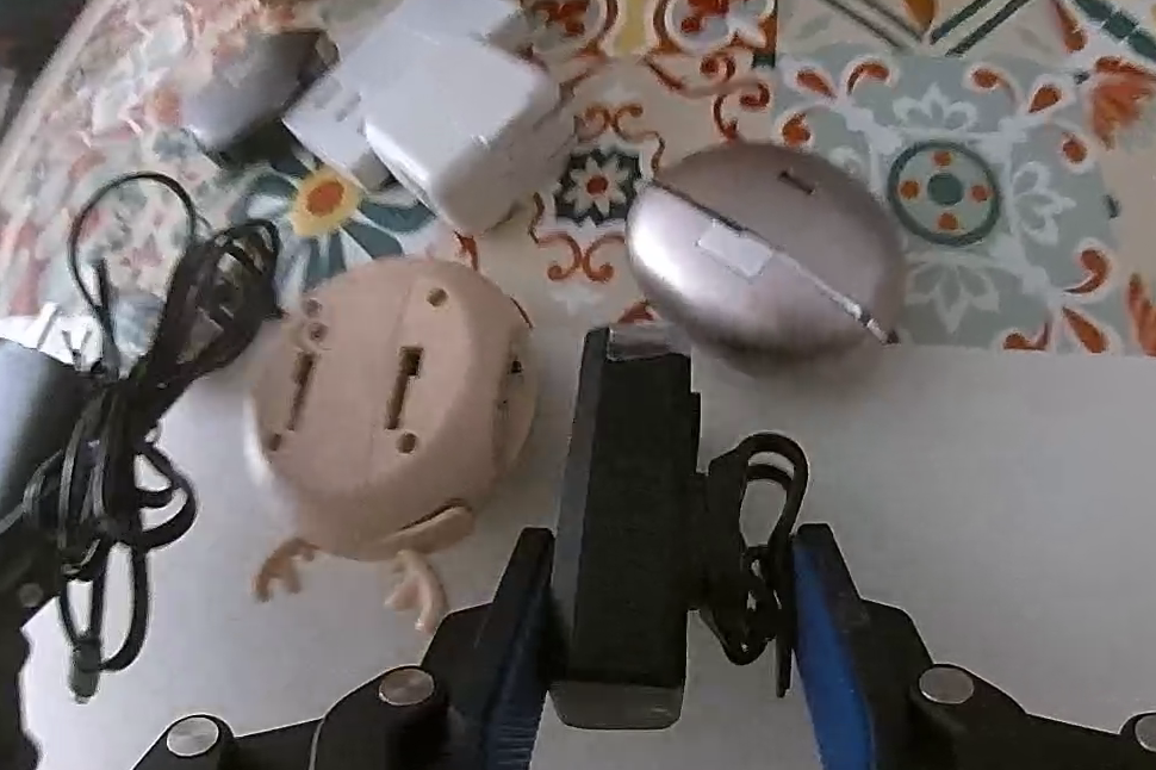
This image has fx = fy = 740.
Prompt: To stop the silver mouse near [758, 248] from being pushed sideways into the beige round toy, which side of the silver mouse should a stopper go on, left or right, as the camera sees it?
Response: left

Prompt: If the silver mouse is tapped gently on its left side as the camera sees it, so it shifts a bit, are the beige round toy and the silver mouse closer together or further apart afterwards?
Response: further apart

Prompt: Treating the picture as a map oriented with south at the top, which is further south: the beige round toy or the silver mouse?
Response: the silver mouse

